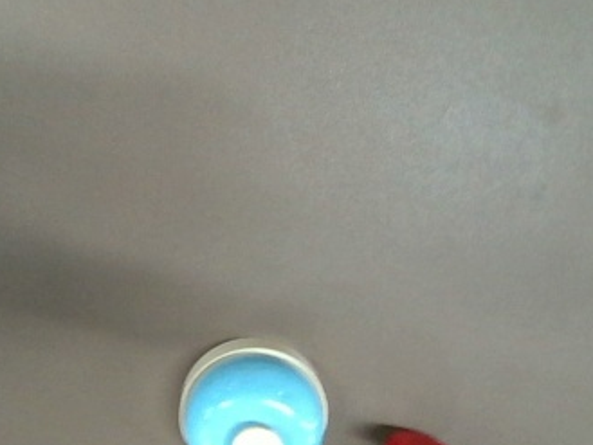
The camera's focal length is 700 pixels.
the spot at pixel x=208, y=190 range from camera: 29.0 centimeters
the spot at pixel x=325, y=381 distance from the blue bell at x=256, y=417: 4.9 centimeters
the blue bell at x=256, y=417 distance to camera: 26.9 centimeters
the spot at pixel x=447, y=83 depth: 29.3 centimeters
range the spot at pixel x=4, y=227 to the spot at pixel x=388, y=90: 16.8 centimeters
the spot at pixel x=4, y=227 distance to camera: 28.3 centimeters
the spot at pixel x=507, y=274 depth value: 30.8 centimeters
